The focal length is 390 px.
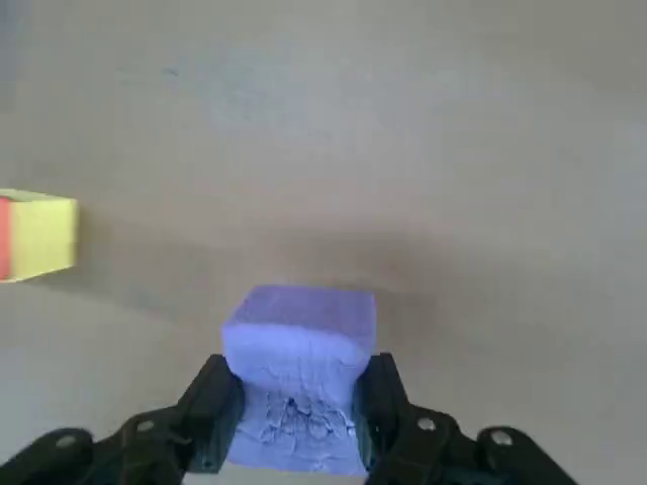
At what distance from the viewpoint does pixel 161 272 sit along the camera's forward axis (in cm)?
33.0

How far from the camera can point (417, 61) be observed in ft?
0.925

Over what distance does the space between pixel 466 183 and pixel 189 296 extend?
0.241 metres

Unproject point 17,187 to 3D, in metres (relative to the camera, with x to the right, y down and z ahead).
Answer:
(-0.265, -0.051, 0.333)

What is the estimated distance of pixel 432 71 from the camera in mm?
282

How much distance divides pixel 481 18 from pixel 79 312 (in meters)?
0.403

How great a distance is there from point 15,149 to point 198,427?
34.6 centimetres

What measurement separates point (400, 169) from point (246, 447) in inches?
8.73

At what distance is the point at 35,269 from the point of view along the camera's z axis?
0.300 meters

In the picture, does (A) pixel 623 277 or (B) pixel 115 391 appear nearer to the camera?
(A) pixel 623 277

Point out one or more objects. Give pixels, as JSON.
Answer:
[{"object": "purple cube", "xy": [297, 349]}]

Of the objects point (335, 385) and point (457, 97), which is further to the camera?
point (457, 97)

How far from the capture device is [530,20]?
270 millimetres

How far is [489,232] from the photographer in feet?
0.970

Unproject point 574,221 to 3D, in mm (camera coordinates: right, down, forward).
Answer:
(184, -19, 287)

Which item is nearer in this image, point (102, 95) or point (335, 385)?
point (335, 385)

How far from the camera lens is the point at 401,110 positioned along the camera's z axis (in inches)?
11.36

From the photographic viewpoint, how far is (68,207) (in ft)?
1.060
